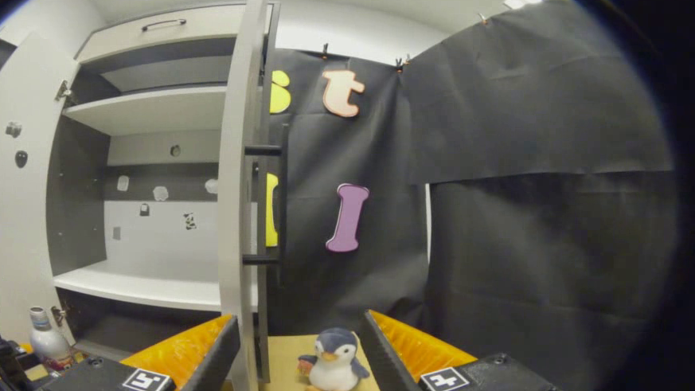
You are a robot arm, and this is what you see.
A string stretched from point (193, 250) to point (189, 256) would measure 0.9 in.
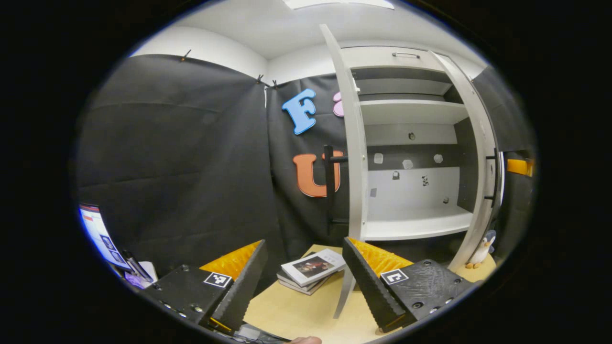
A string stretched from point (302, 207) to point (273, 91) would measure 39.3 in.
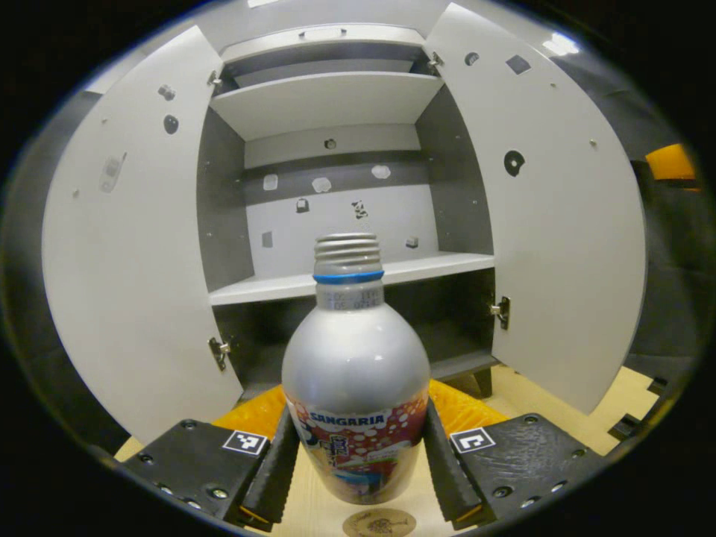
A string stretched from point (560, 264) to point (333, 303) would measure 10.3 in.
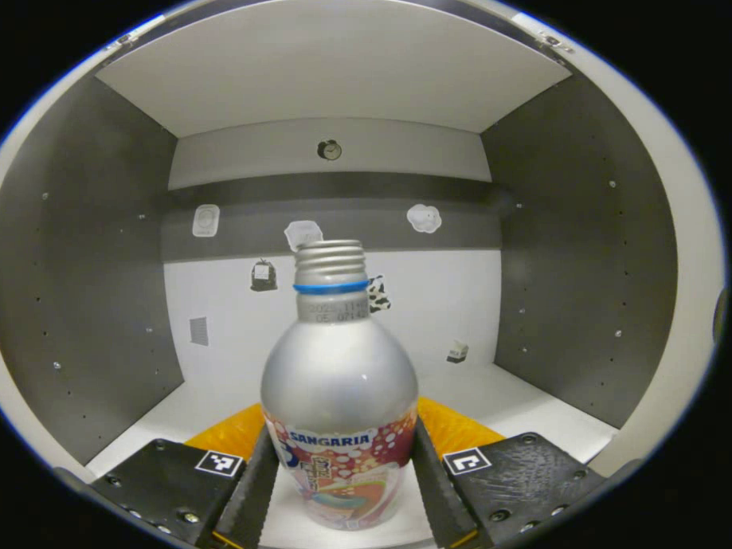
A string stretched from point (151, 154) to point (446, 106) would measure 15.8 in.
